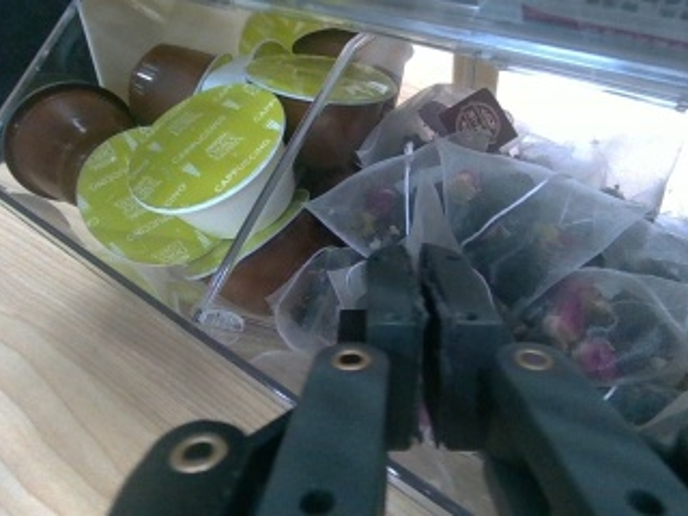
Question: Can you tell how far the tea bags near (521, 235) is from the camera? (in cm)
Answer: 12.5 cm

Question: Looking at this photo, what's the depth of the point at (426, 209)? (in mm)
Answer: 132 mm

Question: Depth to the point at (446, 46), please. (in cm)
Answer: 9.9 cm

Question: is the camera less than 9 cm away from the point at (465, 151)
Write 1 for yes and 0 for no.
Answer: 0

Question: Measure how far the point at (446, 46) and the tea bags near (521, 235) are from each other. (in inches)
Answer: 2.1 in

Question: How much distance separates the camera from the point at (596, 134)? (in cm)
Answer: 14.3 cm

